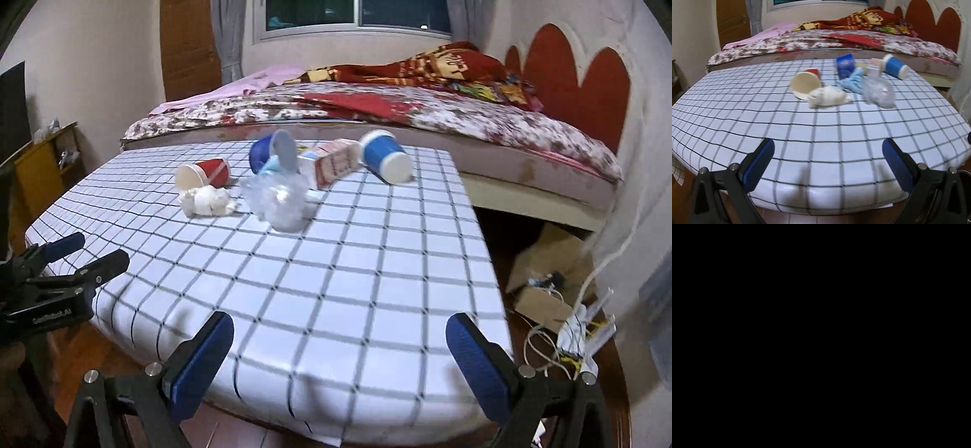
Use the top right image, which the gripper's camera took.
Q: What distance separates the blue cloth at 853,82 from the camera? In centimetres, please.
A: 31.8
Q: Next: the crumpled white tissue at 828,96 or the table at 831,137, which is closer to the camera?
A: table
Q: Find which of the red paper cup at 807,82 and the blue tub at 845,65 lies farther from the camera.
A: blue tub
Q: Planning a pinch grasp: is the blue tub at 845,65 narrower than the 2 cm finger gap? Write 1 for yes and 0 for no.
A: 0
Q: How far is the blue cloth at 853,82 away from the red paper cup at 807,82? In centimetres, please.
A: 11.6
